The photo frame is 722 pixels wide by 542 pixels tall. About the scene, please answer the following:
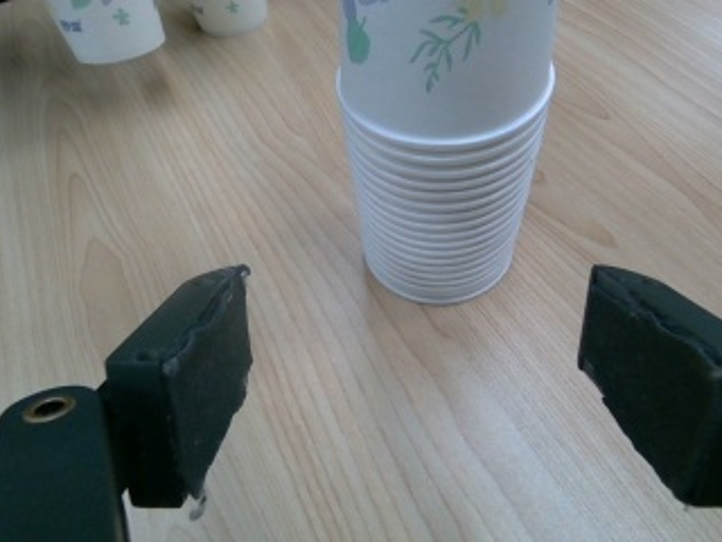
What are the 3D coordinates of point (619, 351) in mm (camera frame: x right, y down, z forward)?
(45, 14, 84)

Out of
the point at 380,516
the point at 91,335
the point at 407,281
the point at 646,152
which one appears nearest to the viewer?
the point at 380,516

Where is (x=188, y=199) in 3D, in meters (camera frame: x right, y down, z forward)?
(-0.096, -0.040, 0.277)

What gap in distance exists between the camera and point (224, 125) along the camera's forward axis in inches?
12.20

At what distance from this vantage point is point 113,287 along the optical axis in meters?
0.25

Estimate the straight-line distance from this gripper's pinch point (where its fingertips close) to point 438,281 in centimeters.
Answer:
9.8

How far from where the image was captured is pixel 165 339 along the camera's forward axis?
0.07m

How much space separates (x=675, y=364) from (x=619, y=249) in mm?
177

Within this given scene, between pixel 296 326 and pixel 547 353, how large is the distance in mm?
110

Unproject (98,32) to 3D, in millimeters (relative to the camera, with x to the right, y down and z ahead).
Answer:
(-145, -131, 273)

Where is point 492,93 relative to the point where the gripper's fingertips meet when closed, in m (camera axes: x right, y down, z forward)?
(0.024, -0.056, 0.022)

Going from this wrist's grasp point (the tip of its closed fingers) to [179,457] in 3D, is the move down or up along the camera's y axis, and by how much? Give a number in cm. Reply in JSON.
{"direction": "down", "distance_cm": 2.0}

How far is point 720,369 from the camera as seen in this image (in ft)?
0.21

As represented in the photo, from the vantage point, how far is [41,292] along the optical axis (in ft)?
0.83

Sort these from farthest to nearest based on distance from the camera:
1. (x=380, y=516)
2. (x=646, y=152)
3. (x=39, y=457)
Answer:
1. (x=646, y=152)
2. (x=380, y=516)
3. (x=39, y=457)

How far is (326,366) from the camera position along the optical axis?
212 mm

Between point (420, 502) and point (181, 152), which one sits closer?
point (420, 502)

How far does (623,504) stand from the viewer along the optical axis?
0.557 feet

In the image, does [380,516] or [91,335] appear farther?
[91,335]

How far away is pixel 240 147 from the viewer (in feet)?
0.97

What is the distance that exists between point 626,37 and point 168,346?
1.187 feet

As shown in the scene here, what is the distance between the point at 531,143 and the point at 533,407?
10.2 cm

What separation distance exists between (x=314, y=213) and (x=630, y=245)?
0.516 ft

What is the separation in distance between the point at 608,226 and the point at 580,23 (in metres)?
0.18

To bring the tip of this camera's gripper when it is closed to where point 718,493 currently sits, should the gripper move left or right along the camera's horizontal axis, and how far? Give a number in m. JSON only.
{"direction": "right", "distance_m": 0.039}

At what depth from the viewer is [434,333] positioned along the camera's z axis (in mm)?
215

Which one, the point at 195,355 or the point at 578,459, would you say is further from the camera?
the point at 578,459
